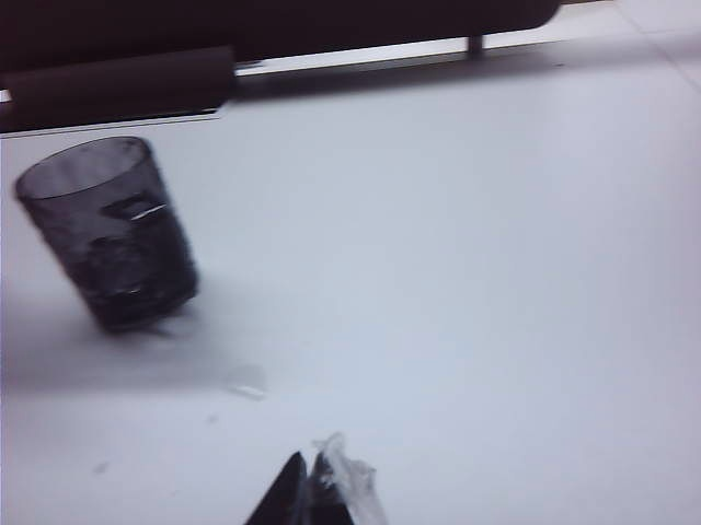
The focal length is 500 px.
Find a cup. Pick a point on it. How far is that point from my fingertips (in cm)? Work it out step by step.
Where the fingertips would meet: at (310, 454), depth ≈ 9.6 cm
Cup: at (110, 229), depth ≈ 27.6 cm
Forward = object depth - fingertip depth = 27.6 - 9.6 = 18.0 cm
Right of the fingertips ≈ -12.7 cm
Down from the fingertips ≈ -5.5 cm
Total distance = sqrt(forward^2 + right^2 + down^2) = sqrt(18.0^2 + (-12.7)^2 + (-5.5)^2) = 22.7 cm
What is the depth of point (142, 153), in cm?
31.3
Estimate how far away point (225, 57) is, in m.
0.665
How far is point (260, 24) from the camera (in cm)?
66.2
